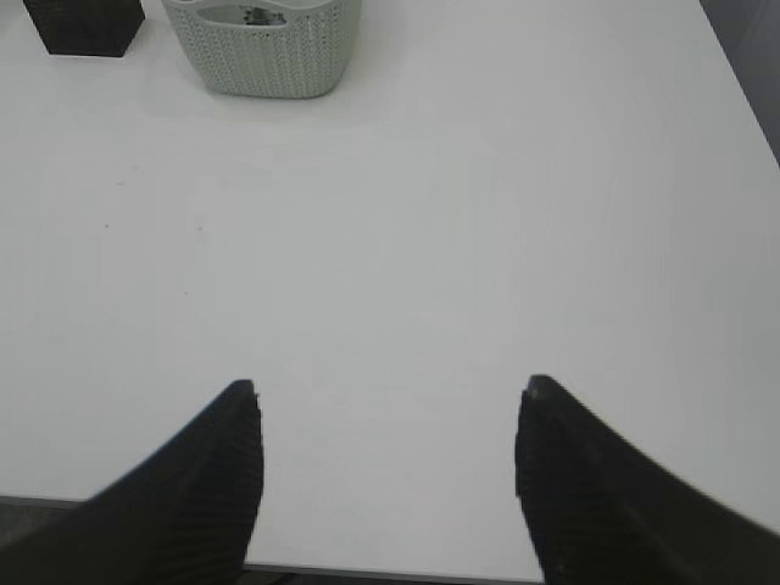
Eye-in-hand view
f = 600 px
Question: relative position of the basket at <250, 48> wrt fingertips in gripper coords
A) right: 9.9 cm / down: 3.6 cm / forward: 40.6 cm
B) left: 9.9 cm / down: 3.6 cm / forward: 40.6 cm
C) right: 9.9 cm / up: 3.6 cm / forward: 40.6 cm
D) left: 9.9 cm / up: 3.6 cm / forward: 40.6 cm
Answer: D) left: 9.9 cm / up: 3.6 cm / forward: 40.6 cm

